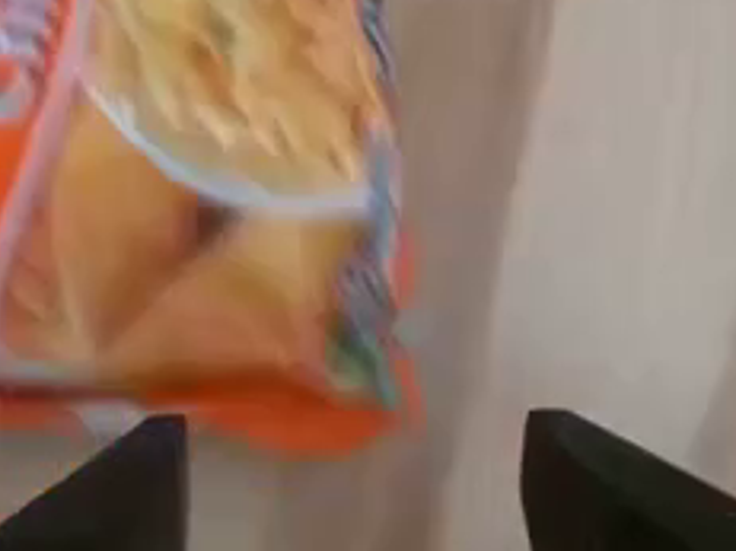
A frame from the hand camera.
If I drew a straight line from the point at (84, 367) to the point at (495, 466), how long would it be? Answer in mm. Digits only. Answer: 64
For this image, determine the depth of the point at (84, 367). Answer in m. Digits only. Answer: 0.115
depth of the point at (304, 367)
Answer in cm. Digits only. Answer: 12.1
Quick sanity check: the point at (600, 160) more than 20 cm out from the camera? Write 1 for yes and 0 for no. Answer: 0
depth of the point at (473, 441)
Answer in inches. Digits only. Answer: 6.0
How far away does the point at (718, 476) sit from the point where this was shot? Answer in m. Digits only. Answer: 0.155
